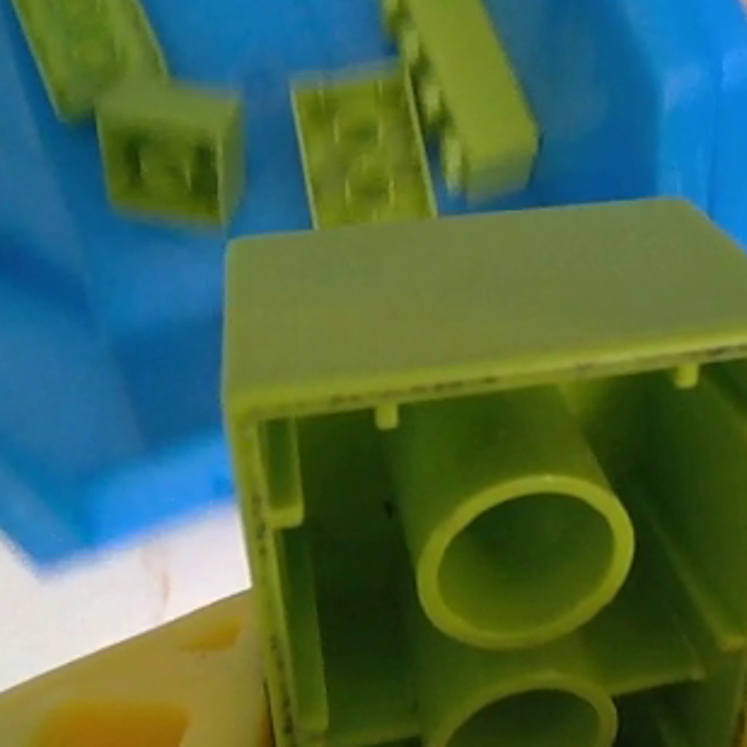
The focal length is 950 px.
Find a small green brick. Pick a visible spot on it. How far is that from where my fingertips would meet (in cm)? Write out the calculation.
Where the fingertips would meet: at (500, 640), depth ≈ 9.4 cm
Small green brick: at (175, 165), depth ≈ 24.4 cm
Ahead = object depth − fingertip depth = 24.4 − 9.4 = 15.0 cm
Right of the fingertips ≈ -8.1 cm
Down from the fingertips ≈ -6.6 cm
Total distance = √(ahead² + right² + down²) = √(15.0² + (-8.1)² + (-6.6)²) = 18.3 cm
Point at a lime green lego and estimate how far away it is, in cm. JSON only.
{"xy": [513, 426], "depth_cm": 6.4}
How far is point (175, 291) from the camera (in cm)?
25.8
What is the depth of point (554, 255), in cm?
6.9
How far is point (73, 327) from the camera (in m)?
0.236
